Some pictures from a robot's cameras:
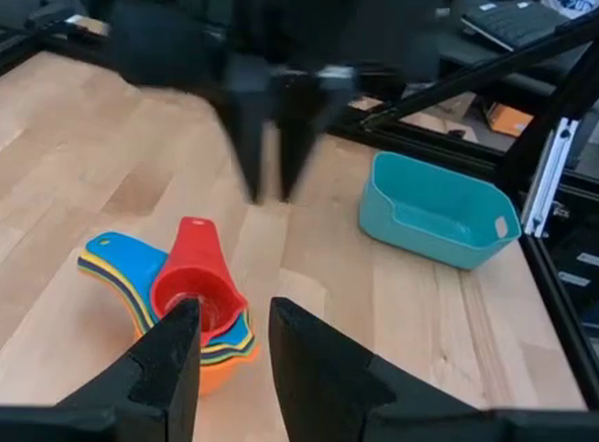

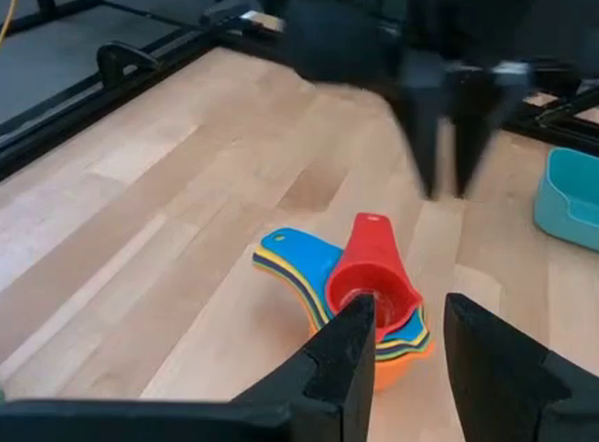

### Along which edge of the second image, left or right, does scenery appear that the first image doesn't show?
left

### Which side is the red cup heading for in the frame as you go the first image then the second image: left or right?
right

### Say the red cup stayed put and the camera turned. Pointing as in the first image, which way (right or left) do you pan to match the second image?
left

